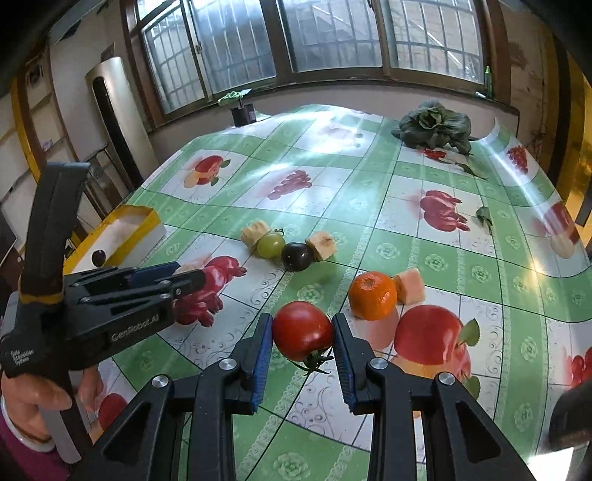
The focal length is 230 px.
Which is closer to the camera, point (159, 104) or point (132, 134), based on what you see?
point (132, 134)

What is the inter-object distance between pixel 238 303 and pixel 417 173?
0.316 meters

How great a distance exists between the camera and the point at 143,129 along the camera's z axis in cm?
138.9

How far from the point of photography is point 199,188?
0.371 metres

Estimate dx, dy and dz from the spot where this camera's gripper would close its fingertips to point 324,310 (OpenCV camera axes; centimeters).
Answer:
(2.0, 0.1, 4.8)

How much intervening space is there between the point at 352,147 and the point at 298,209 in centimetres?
23.3

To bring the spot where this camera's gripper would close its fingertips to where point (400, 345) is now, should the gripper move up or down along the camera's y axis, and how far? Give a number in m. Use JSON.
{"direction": "down", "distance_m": 0.023}

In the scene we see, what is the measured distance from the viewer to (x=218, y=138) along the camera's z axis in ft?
1.446

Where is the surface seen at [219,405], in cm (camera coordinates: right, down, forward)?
(-2.4, 4.4, 5.7)

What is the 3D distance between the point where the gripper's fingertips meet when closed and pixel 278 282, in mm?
80

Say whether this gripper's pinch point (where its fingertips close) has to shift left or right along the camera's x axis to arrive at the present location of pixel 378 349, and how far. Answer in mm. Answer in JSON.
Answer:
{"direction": "right", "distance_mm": 56}

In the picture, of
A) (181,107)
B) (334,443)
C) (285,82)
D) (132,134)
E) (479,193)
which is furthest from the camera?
(181,107)

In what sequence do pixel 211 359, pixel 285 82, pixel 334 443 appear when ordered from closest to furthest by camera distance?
1. pixel 334 443
2. pixel 211 359
3. pixel 285 82

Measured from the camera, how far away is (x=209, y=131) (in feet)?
4.690

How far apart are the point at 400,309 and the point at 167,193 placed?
1.412 feet

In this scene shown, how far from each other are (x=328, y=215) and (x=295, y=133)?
28.6cm

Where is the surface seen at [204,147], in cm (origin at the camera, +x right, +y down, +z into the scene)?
(-20.6, -25.6, 43.0)

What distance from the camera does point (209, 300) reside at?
203 millimetres

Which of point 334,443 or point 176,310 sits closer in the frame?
point 334,443

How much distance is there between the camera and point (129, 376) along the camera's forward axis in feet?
0.502

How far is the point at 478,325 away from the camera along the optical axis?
13.6 cm

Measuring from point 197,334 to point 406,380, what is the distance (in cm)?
17.0

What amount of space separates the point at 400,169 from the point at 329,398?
336mm

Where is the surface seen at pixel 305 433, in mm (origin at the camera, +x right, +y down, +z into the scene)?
(5, 108, 115)

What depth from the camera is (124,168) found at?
4.582 ft

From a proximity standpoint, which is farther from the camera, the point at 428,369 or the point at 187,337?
the point at 187,337

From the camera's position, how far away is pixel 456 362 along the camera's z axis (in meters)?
0.124
